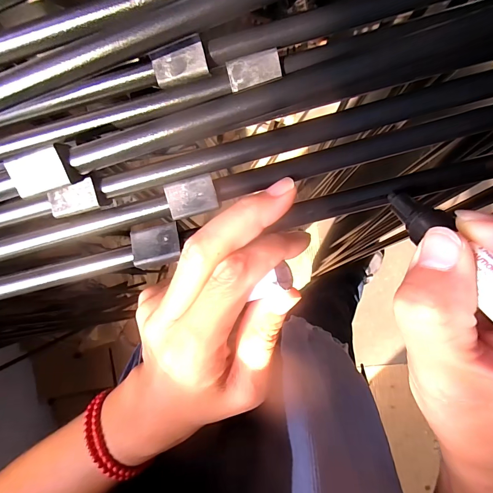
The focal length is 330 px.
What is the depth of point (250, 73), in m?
0.13
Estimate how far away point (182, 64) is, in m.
0.12
